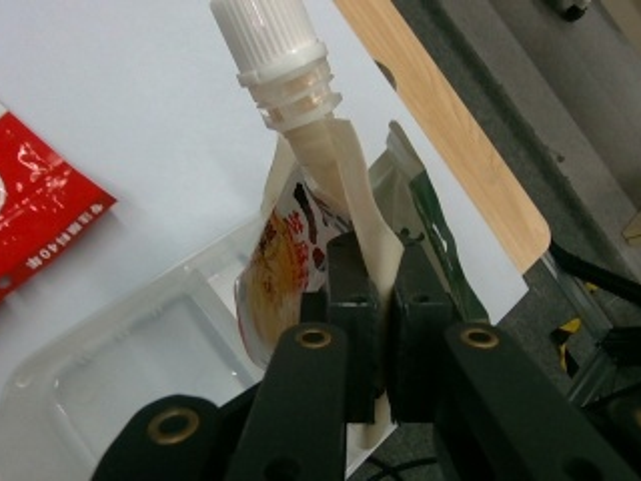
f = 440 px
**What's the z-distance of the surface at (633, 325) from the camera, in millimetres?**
1266 mm

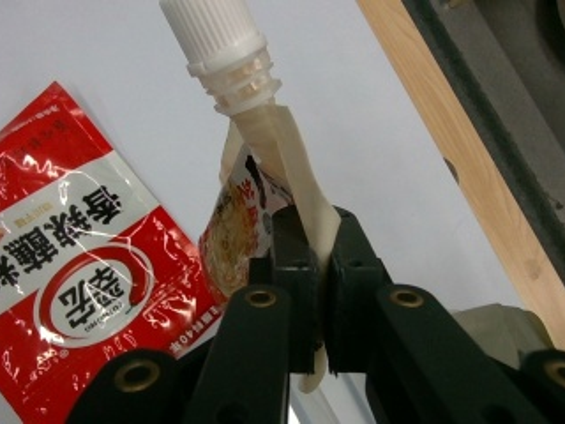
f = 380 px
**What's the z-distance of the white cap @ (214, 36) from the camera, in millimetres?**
81 mm

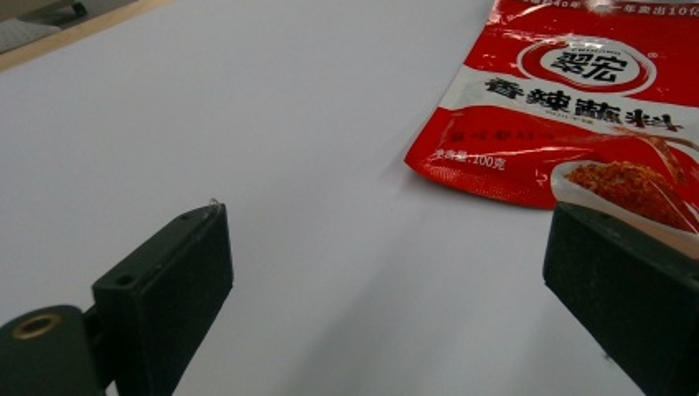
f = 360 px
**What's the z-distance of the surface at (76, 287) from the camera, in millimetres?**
173 mm

